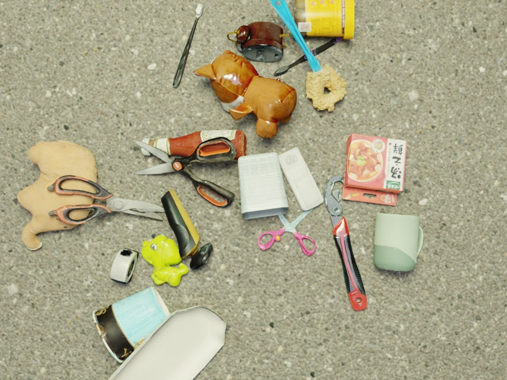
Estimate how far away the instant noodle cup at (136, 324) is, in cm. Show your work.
Edge pixels: (101, 339), (166, 307)
Real span ≈ 13.8 cm
Apparent span = √((166 − 101)² + (339 − 307)²) = 72 px
Focal length ≈ 540 px
Distance from the camera = focal length × real span / apparent span = 540 × 13.8 / 72 = 103.5 cm
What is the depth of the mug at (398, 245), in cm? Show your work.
Edge pixels: (398, 214), (398, 271)
Real span ≈ 11.2 cm
Apparent span = 271 − 214 = 57 px
Distance from the camera = focal length × real span / apparent span = 540 × 11.2 / 57 = 106.1 cm
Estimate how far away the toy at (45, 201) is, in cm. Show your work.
Edge pixels: (64, 140), (36, 250)
Real span ≈ 21.9 cm
Apparent span = √((64 − 36)² + (250 − 140)²) = 114 px
Distance from the camera = focal length × real span / apparent span = 540 × 21.9 / 114 = 103.7 cm
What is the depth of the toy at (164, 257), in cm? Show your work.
Edge pixels: (154, 237), (175, 286)
Real span ≈ 10.5 cm
Apparent span = √((175 − 154)² + (286 − 237)²) = 53 px
Distance from the camera = focal length × real span / apparent span = 540 × 10.5 / 53 = 107.0 cm
